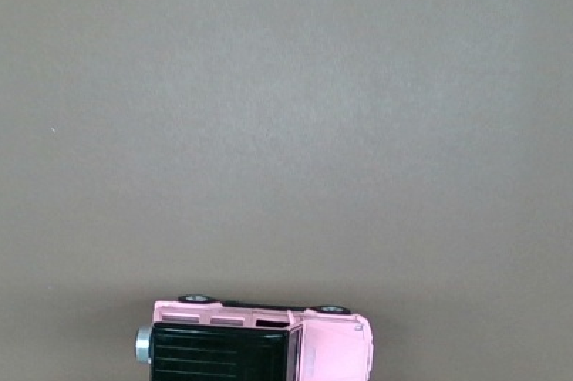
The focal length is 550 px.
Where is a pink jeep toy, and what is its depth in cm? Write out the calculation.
Position in the image: (211, 350)
Opposite edges: (135, 344), (372, 364)
Size in pixels = √((372 − 135)² + (364 − 344)²) = 238 px
Actual size ≈ 13.2 cm
Depth = focal length × actual size ÷ size in pixels = 550 × 13.2 ÷ 238 = 30.5 cm
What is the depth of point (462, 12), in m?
0.312
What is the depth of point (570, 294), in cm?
32.6
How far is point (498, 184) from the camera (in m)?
0.321
